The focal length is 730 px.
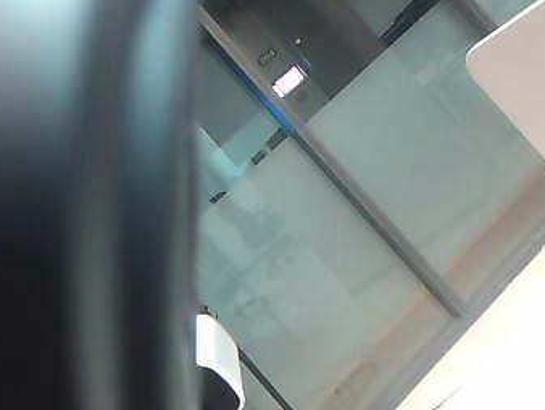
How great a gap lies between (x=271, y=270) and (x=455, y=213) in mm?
783

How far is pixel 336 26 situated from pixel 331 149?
506 mm

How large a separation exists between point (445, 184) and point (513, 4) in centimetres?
80.7

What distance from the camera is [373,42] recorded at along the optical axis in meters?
3.040

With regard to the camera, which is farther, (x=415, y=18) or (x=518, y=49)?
(x=415, y=18)

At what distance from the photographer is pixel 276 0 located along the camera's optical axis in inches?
117.70

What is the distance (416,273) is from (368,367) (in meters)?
0.415

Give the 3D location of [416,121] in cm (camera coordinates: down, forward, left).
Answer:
(-33.3, 301.9, -57.8)

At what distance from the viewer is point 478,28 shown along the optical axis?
3.118 meters

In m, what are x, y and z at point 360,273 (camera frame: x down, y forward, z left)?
(0.268, 2.889, -0.342)

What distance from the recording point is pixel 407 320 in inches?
114.07

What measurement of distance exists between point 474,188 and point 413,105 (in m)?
0.412

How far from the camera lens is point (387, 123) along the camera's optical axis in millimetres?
2995

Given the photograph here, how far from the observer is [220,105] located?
2.884 meters

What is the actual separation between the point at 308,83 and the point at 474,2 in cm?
76.2

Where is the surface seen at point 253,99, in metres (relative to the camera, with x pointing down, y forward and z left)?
(-0.418, 2.912, 0.074)

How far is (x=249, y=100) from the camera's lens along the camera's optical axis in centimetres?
290.8

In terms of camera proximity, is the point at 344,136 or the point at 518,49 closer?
the point at 518,49

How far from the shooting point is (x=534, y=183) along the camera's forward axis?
308.1cm

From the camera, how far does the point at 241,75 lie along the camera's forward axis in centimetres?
291.7

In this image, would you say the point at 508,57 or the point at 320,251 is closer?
the point at 508,57
